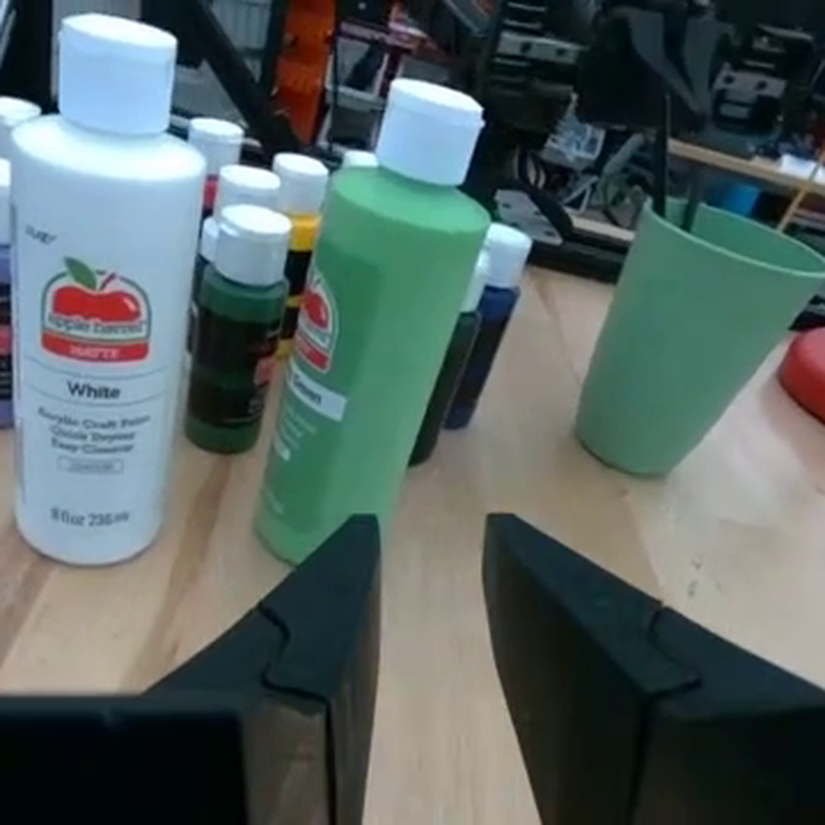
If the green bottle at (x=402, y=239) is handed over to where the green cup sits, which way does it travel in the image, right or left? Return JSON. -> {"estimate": "right"}
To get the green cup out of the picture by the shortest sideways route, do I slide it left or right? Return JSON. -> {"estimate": "right"}
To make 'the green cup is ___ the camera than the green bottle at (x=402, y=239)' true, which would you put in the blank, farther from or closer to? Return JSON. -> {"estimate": "farther from"}
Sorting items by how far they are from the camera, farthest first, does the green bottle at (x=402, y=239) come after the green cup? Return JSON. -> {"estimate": "yes"}
